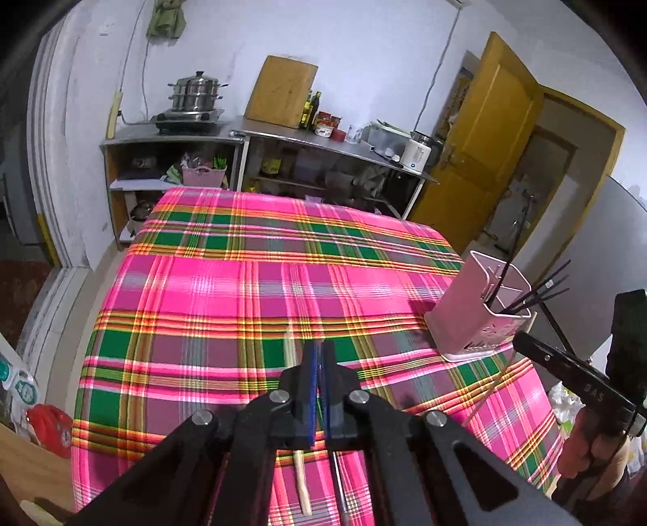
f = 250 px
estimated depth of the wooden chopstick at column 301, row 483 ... 173 mm
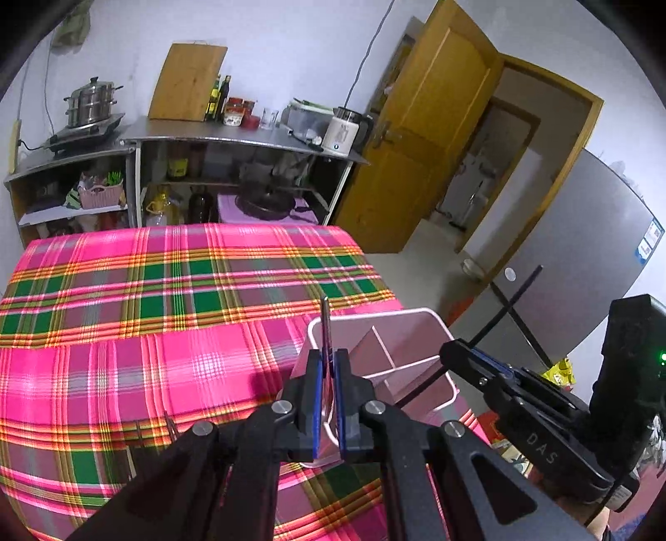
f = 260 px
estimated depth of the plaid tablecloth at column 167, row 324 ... 280 mm
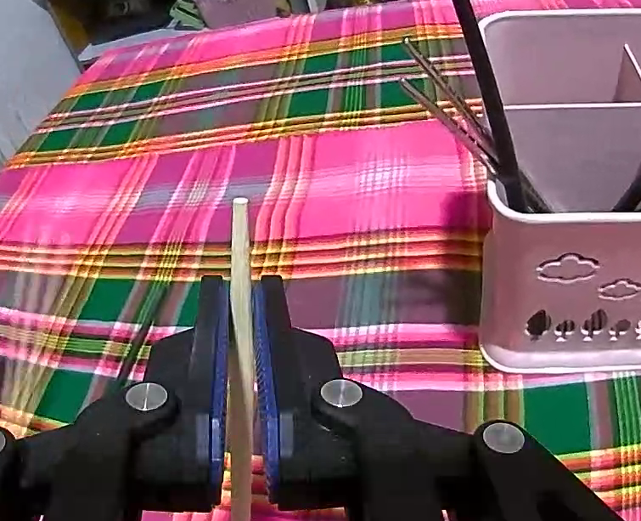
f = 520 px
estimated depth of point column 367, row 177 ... 363 mm
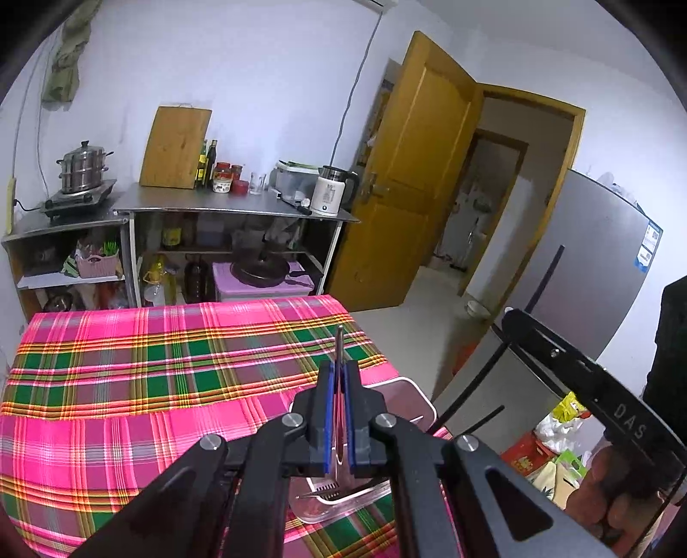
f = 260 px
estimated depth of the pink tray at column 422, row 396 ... 271 mm
